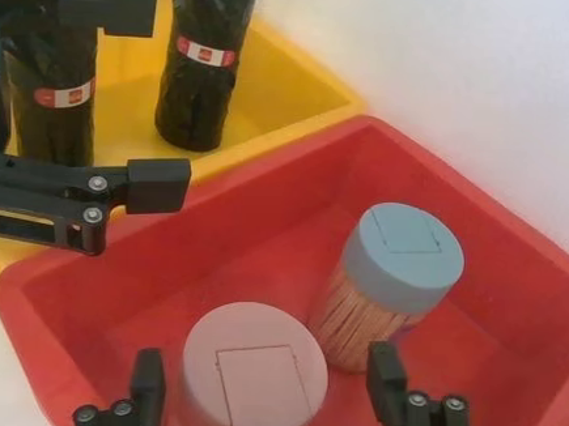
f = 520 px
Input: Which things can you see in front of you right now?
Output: I can see a red bin with a pink-topped container and a blue-topped container of thin sticks, a yellow bin with black-wrapped cylinders, a white surface behind, and some black gripper parts.
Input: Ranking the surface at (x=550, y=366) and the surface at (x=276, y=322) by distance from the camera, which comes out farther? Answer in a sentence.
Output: Comparing the surface at (x=550, y=366) with the surface at (x=276, y=322), the object at greater depth is the surface at (x=550, y=366).
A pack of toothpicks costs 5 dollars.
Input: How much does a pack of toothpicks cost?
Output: 5 dollars.
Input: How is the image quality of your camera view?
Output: Brightly lit but slightly soft and grainy.
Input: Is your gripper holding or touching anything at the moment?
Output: Nothing clearly; it looks open around the pink-topped container.
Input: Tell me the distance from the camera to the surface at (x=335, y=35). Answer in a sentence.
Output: The range from the camera to the surface at (x=335, y=35) is 35.7 cm.
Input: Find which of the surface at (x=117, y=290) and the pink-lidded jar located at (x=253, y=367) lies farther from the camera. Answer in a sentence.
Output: For the surface at (x=117, y=290) versus the pink-lidded jar located at (x=253, y=367), the deeper object is the surface at (x=117, y=290).
